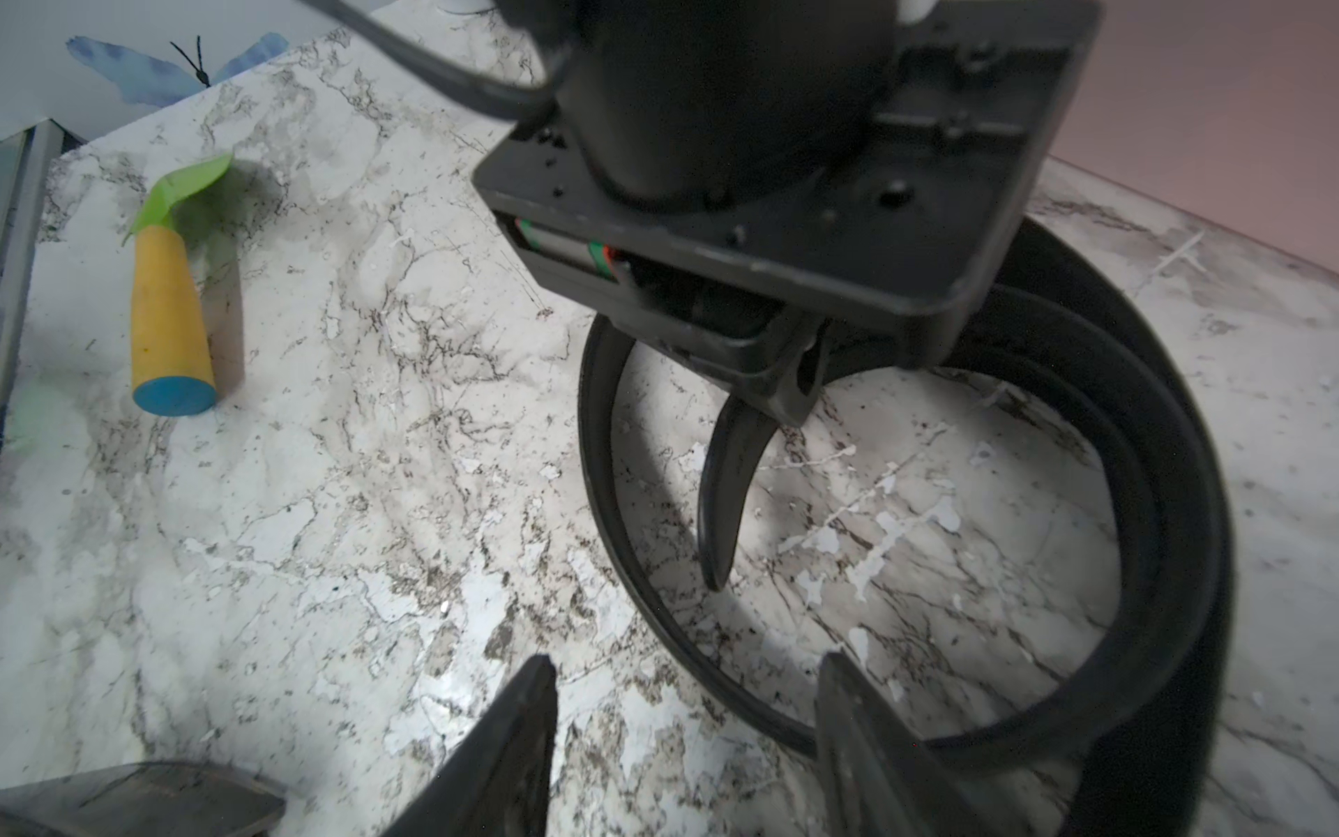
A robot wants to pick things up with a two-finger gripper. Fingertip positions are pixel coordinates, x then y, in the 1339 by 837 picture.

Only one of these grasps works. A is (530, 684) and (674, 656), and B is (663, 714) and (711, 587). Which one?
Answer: B

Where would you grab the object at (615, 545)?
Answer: [[632, 667], [704, 593]]

